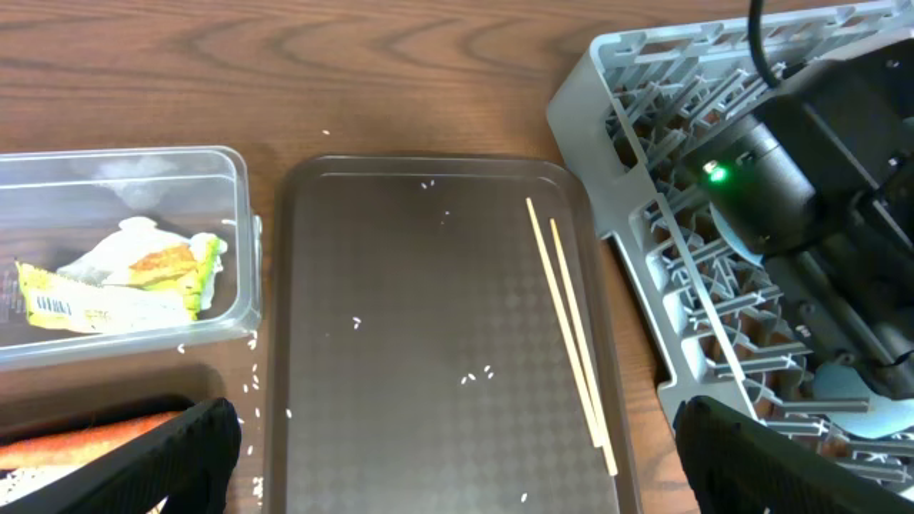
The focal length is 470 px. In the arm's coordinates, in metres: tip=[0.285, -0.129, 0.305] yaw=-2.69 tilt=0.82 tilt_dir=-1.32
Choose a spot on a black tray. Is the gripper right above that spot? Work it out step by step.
Black tray: pixel (407, 256)
Where the gripper would land: (381, 422)
Gap right in the picture ~ 0.015 m
Gap up in the picture ~ 0.145 m
Picture right, in the arm's axes = (cos(yaw), sin(yaw)) = (cos(-2.69), sin(-2.69)) = (-0.900, -0.436)
Picture up, in the arm's axes = (-sin(yaw), cos(yaw)) = (0.436, -0.900)
Move = gap right * picture right + gap up * picture up = 0.015 * (-0.900, -0.436) + 0.145 * (0.436, -0.900) = (0.050, -0.137) m
Goal = tip + move = (0.285, -0.129) + (0.050, -0.137) = (0.335, -0.266) m
Distance to move = sqrt(0.050**2 + (-0.137)**2) = 0.146 m
Lined up (within 0.02 m)? 0.146 >= 0.02, so no
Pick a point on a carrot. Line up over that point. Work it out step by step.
Carrot: pixel (72, 449)
Where the gripper would land: (381, 422)
Gap right in the picture ~ -0.213 m
Gap up in the picture ~ -0.020 m
Picture right, in the arm's axes = (cos(yaw), sin(yaw)) = (cos(-2.69), sin(-2.69)) = (-0.900, -0.436)
Picture up, in the arm's axes = (-sin(yaw), cos(yaw)) = (0.436, -0.900)
Move = gap right * picture right + gap up * picture up = -0.213 * (-0.900, -0.436) + (-0.020) * (0.436, -0.900) = (0.183, 0.111) m
Goal = tip + move = (0.285, -0.129) + (0.183, 0.111) = (0.468, -0.018) m
Distance to move = sqrt(0.183**2 + 0.111**2) = 0.214 m
Lined up already (within 0.02 m)? 0.214 >= 0.02, so no
